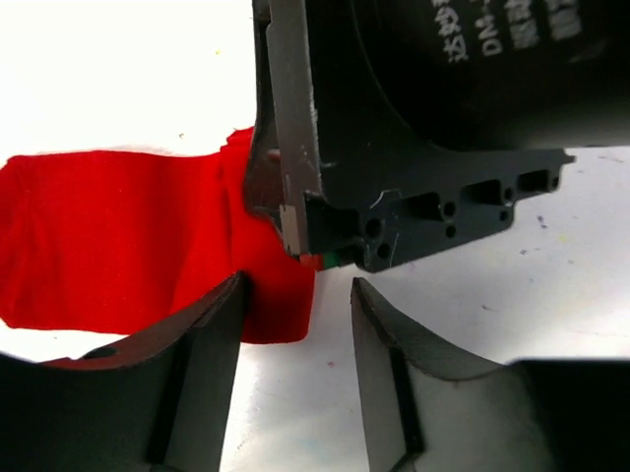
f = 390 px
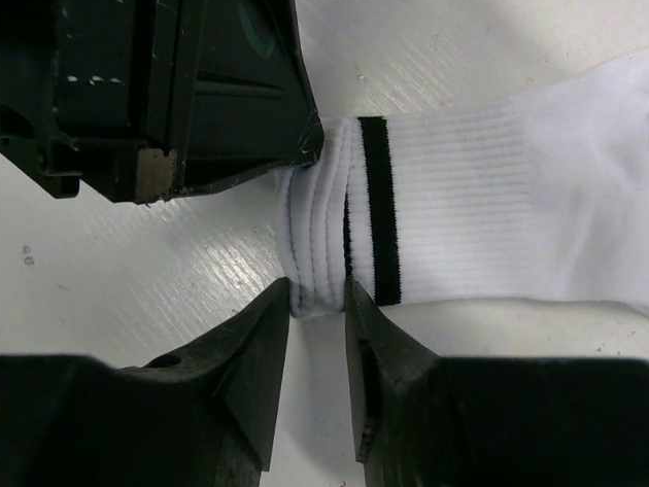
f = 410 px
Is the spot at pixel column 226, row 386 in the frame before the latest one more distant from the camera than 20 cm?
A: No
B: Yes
A
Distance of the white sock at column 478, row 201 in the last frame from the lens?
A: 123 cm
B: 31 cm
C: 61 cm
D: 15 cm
D
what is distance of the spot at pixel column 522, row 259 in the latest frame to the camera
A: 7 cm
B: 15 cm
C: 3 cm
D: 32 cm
B
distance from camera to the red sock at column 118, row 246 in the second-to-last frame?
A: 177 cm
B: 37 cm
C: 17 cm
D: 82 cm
C
